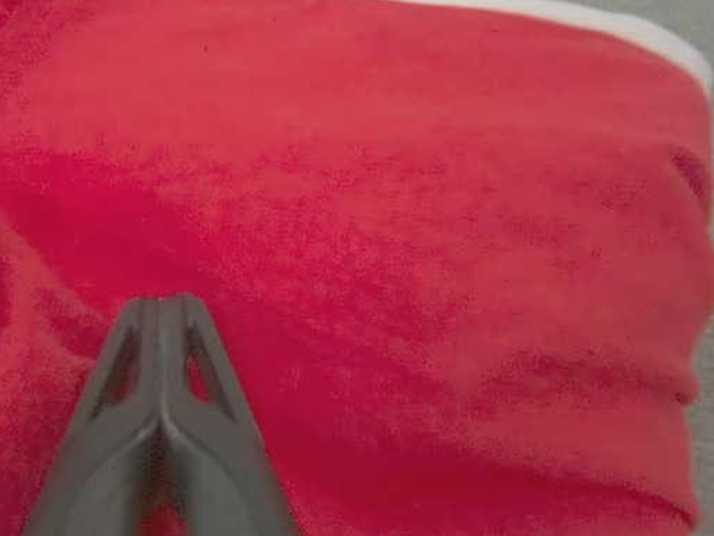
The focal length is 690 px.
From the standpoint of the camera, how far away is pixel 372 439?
10.0cm

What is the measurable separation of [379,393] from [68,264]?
0.058m

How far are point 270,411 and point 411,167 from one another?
46 mm

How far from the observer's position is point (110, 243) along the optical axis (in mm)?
114

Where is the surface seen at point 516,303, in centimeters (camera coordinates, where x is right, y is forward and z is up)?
(2.2, 10.7, -0.5)

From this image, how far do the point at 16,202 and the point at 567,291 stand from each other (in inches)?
3.67

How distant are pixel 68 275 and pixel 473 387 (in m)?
0.068

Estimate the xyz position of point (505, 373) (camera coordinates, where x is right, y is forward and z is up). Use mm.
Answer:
(20, 103, -15)

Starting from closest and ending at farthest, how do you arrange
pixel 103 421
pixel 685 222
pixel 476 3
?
pixel 103 421, pixel 685 222, pixel 476 3

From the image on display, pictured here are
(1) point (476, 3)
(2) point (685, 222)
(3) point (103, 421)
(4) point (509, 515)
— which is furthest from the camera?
(1) point (476, 3)

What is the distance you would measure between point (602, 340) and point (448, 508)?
32 mm

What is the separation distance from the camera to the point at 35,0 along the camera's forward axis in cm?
13.7

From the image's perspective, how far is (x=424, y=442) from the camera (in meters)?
0.100

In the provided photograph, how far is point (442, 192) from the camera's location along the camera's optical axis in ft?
0.379

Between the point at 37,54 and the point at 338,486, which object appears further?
the point at 37,54

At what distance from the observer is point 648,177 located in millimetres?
119

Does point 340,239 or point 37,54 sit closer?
point 340,239

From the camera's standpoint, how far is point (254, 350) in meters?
0.106

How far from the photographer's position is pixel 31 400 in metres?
0.087

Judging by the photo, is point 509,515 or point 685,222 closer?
point 509,515

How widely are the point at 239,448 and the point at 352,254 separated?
0.141 ft

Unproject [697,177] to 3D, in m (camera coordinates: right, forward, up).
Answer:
(0.054, 0.126, 0.014)

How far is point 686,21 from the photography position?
0.229 metres
